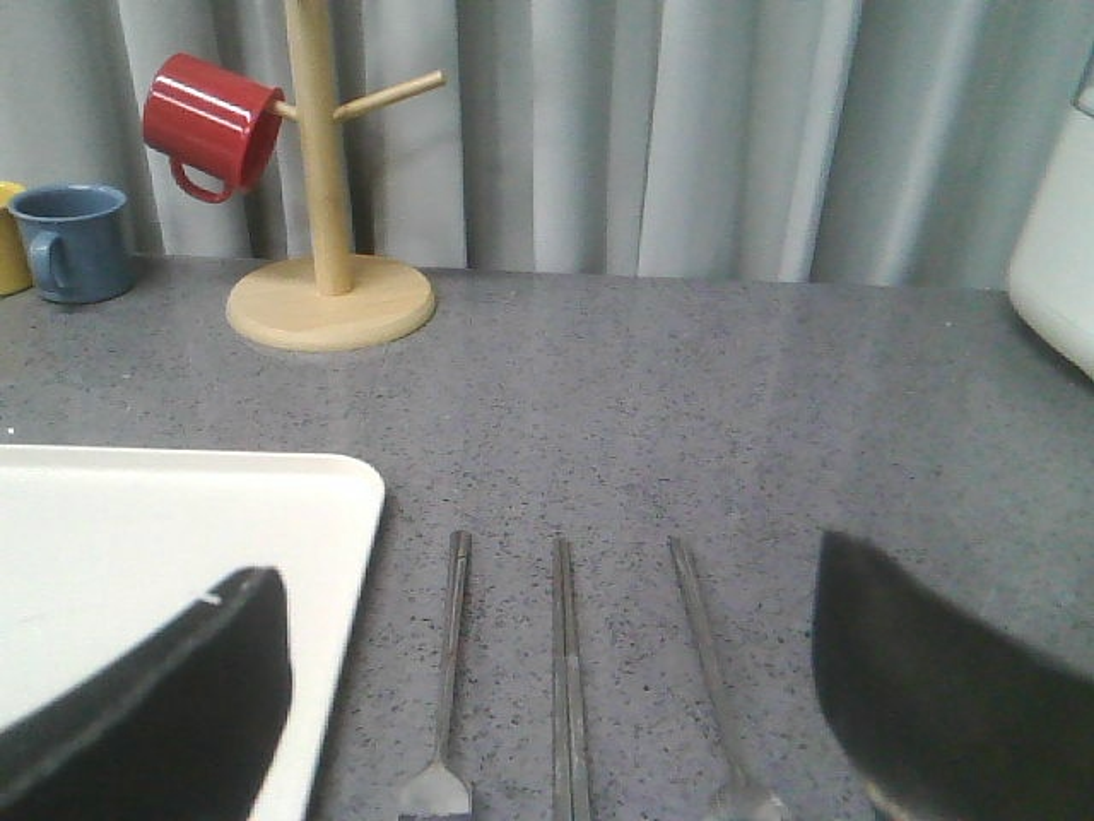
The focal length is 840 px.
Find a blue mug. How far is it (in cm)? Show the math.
Position in the image: (70, 223)
Endpoints: (65, 185), (77, 301)
Apparent size = sqrt((77 - 65)^2 + (301 - 185)^2) = 117 px
True size: about 8.8 cm
Distance = focal length * true size / apparent size = 840 * 8.8 / 117 = 63.2 cm
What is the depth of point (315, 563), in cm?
39.0
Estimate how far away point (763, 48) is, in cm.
62.7
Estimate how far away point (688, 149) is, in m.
0.653
